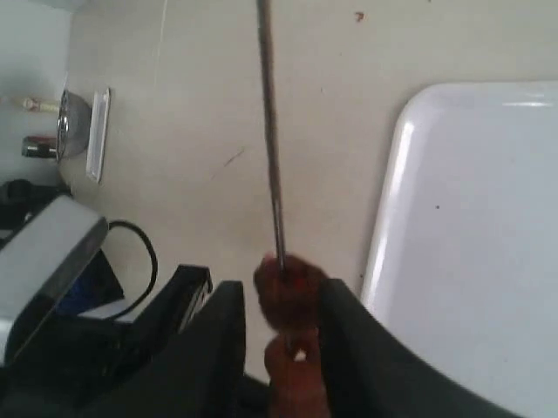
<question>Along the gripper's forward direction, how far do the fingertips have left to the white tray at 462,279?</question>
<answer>Still 120 mm.</answer>
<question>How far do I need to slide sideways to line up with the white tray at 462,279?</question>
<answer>Best guess: 109 mm to the right.</answer>
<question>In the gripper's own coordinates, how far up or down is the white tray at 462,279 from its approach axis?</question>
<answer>It's 64 mm down.</answer>
